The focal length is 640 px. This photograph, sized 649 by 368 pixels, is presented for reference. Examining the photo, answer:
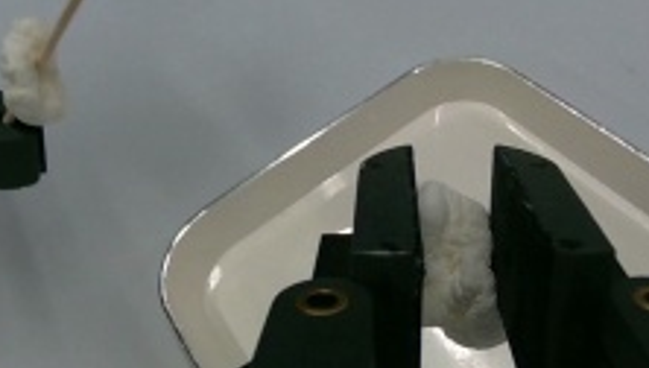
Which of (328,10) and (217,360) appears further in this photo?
(328,10)

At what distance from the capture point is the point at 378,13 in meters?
0.307

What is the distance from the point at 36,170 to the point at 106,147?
9.3cm

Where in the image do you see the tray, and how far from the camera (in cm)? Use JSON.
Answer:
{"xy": [635, 217], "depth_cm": 19.9}

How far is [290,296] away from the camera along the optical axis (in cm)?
7.4

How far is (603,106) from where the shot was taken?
233 mm

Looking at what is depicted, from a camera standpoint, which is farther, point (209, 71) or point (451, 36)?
point (209, 71)

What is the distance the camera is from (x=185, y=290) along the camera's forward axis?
0.222 meters

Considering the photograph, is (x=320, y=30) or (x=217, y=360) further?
(x=320, y=30)

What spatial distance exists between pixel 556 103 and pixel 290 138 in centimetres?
10.9

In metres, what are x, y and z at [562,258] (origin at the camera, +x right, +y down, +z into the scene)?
(0.029, 0.009, 0.073)

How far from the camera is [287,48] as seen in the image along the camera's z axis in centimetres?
30.8

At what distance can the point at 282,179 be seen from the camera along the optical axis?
237mm

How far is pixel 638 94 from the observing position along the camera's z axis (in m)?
0.233

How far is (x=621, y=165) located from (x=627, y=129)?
0.030 metres

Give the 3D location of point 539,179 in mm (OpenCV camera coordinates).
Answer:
(32, -1, 91)

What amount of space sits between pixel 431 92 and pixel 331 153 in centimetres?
4.7

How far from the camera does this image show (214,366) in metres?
0.202
